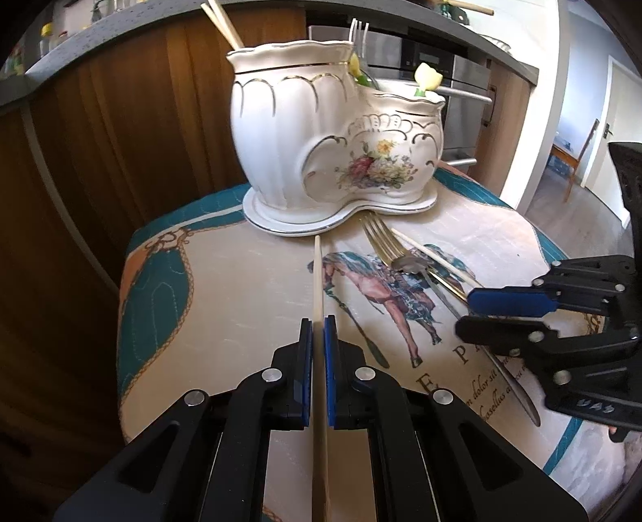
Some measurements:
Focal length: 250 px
Judging by eye, the chopstick at [318, 280] is 0.159 m from the camera.
The camera depth at the spot at [382, 388] is 0.070 m.
The camera is separated from the spot at [144, 124] by 0.259 m.
The distance from the camera to the spot at [411, 373] minus the distance to the spot at [440, 447] comes out to 0.080 m.
